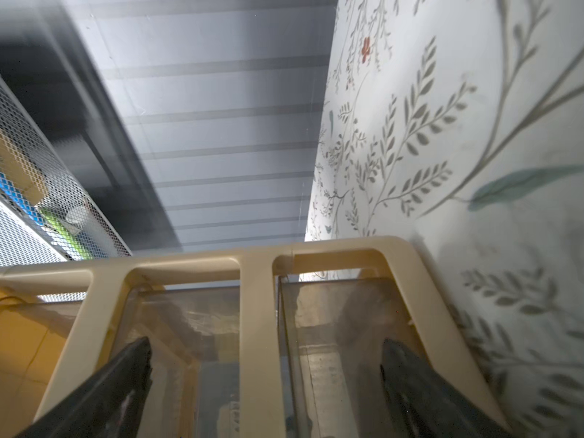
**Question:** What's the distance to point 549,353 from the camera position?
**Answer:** Approximately 8.3 centimetres.

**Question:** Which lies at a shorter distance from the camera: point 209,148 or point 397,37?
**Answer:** Point 397,37.

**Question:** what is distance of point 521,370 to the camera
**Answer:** Approximately 9.2 centimetres.

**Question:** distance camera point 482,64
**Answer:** Approximately 9.6 centimetres.

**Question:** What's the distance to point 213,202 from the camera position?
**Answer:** Approximately 46.4 centimetres.

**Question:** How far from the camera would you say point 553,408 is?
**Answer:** Approximately 8.3 centimetres.

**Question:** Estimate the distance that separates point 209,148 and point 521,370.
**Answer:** Approximately 38.5 centimetres.

